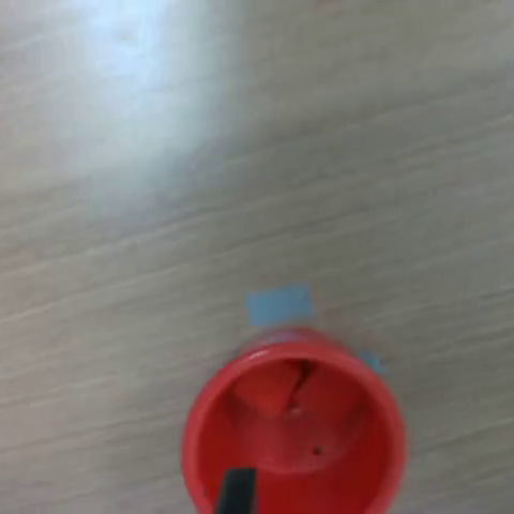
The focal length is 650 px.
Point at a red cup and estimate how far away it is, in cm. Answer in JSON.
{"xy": [295, 409], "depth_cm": 34.5}
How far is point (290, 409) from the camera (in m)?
0.34
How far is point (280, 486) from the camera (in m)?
0.34
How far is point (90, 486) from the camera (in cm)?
35.4
